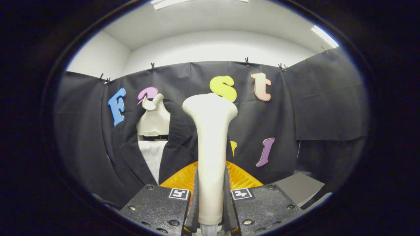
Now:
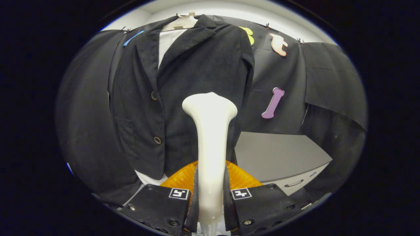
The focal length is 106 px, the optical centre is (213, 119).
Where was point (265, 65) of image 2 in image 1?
[252, 121]
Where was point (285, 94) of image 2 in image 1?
[275, 140]
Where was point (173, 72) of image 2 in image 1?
hidden
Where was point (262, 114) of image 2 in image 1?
[256, 165]
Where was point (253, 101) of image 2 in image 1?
[245, 158]
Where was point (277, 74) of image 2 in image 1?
[264, 124]
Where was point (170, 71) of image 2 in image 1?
hidden
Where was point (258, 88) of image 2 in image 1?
[248, 147]
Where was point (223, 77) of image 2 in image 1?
hidden
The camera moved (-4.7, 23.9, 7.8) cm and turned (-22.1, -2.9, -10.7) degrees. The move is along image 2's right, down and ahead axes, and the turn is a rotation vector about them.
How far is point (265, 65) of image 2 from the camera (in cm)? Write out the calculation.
In image 1: (252, 121)
Lens distortion: too large to triangulate
Estimated depth ≈ 60.6 cm
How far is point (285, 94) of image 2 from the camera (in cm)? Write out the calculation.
In image 1: (275, 140)
Lens distortion: too large to triangulate
Estimated depth ≈ 70.0 cm
